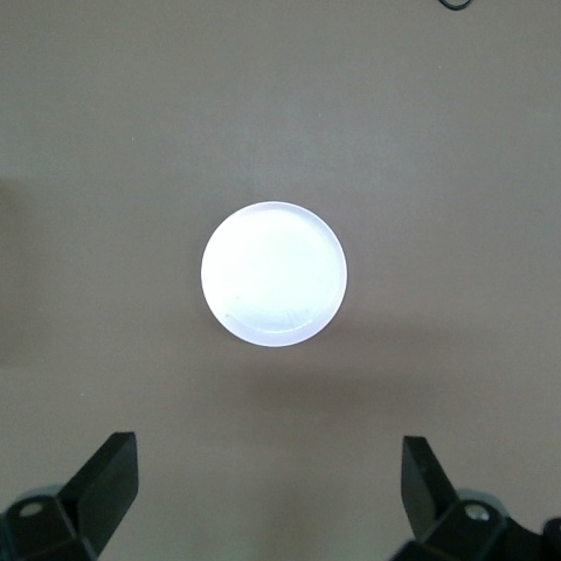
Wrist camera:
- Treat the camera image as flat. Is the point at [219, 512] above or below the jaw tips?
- below
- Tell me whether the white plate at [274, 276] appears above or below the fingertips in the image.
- above
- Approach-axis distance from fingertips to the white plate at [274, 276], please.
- 42.8 centimetres
